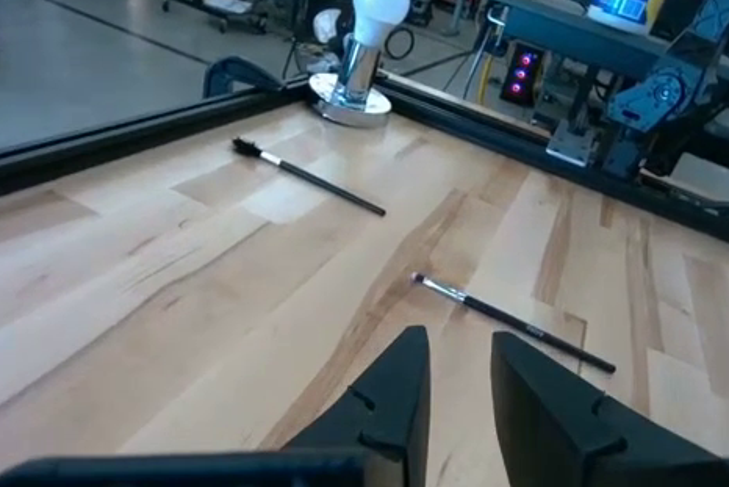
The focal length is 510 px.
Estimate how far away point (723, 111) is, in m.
0.89
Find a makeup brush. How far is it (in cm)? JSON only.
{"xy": [247, 149], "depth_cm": 43.3}
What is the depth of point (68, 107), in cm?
218.3
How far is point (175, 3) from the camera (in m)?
4.03
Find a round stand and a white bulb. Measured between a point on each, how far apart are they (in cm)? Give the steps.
Round stand: pixel (369, 116), depth ≈ 55.8 cm
White bulb: pixel (382, 14), depth ≈ 51.3 cm
Offset across the image ≈ 9.3 cm
Depth offset = 55.8 − 51.3 = 4.5 cm
Straight-line distance = √(offset across the image² + depth offset²) = √(9.3² + 4.5²) = 10.3 cm
